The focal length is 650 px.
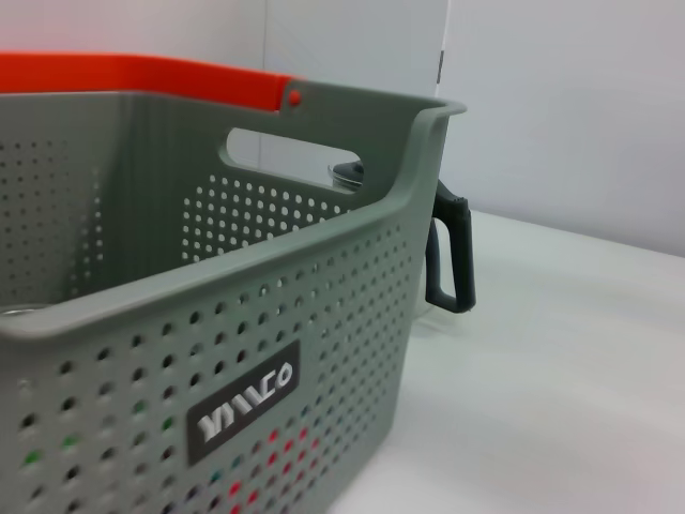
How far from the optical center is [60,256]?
1.436 feet

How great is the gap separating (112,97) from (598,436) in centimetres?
38.2

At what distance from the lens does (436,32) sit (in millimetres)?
871

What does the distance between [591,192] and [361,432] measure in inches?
25.23

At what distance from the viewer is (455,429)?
1.344 ft

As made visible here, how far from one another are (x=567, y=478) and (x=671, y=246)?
1.826 ft

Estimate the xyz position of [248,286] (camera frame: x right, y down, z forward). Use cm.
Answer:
(-2.8, 0.8, 20.9)

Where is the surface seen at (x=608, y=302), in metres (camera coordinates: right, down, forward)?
(0.264, 0.040, 0.636)

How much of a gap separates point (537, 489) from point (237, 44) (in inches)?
16.47

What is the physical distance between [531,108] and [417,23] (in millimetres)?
187

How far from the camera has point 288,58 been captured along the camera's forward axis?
0.629 metres

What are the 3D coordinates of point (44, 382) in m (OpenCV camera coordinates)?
(-0.071, 0.030, 0.161)

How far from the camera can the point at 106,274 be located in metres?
0.468

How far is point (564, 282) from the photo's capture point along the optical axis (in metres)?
0.679

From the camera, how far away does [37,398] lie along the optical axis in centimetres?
16.1

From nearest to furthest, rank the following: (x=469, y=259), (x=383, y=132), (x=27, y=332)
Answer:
(x=27, y=332) < (x=383, y=132) < (x=469, y=259)

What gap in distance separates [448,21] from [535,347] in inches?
20.90

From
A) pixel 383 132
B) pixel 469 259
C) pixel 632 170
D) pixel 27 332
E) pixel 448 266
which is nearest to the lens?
pixel 27 332

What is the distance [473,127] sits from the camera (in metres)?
0.907

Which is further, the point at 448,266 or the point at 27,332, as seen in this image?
the point at 448,266

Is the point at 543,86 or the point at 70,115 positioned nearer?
the point at 70,115

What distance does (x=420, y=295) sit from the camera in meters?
0.594

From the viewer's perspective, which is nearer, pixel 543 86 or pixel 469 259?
pixel 469 259
